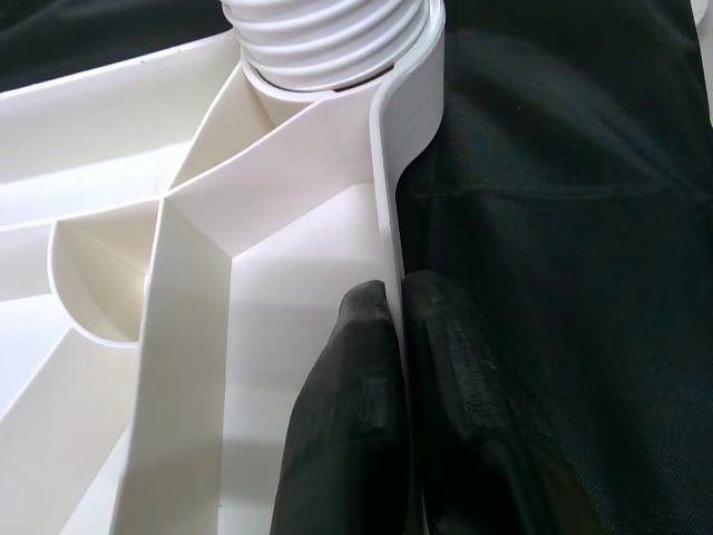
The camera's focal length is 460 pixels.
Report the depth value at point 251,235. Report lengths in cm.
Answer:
14.7 centimeters.
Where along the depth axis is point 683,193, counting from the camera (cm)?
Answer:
11.7 centimeters.
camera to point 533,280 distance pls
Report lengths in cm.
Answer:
11.5 centimeters.
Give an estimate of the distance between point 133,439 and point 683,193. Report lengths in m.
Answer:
0.146 meters.
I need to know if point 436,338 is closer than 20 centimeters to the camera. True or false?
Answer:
True.
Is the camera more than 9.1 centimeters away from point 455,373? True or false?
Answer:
False.
